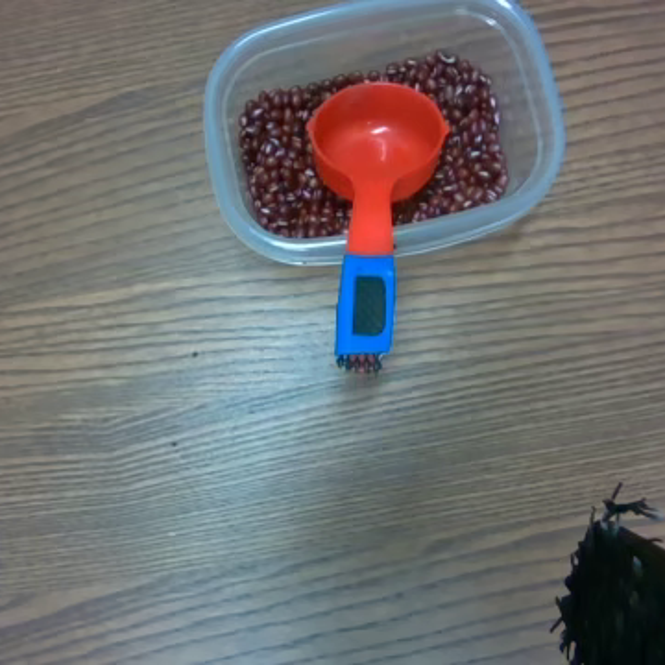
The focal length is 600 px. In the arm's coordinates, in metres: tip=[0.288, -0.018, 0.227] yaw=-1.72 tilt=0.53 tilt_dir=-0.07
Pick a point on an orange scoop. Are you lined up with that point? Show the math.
Orange scoop: pixel (377, 128)
Spot straight below the gripper: (311, 438)
Error right in the image: about 0.036 m
Error up in the image: about 0.163 m
Image right, in the arm's axes = (cos(yaw), sin(yaw)) = (cos(-1.72), sin(-1.72)) = (-0.149, -0.989)
Image up, in the arm's axes = (-sin(yaw), cos(yaw)) = (0.989, -0.149)
Move = error right * image right + error up * image up = 0.036 * (-0.149, -0.989) + 0.163 * (0.989, -0.149) = (0.156, -0.060) m
Target = tip + move = (0.288, -0.018) + (0.156, -0.060) = (0.444, -0.078) m
Distance to move = sqrt(0.156^2 + (-0.060)^2) = 0.167 m
Lined up (within 0.02 m)? 0.167 >= 0.02, so no
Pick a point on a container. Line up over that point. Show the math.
Container: pixel (357, 36)
Spot straight below the gripper: (311, 438)
Error right in the image: about 0.024 m
Error up in the image: about 0.198 m
Image right, in the arm's axes = (cos(yaw), sin(yaw)) = (cos(-1.72), sin(-1.72)) = (-0.149, -0.989)
Image up, in the arm's axes = (-sin(yaw), cos(yaw)) = (0.989, -0.149)
Move = error right * image right + error up * image up = 0.024 * (-0.149, -0.989) + 0.198 * (0.989, -0.149) = (0.192, -0.053) m
Target = tip + move = (0.288, -0.018) + (0.192, -0.053) = (0.480, -0.071) m
Distance to move = sqrt(0.192^2 + (-0.053)^2) = 0.199 m
Already lined up (within 0.02 m)? 0.199 >= 0.02, so no
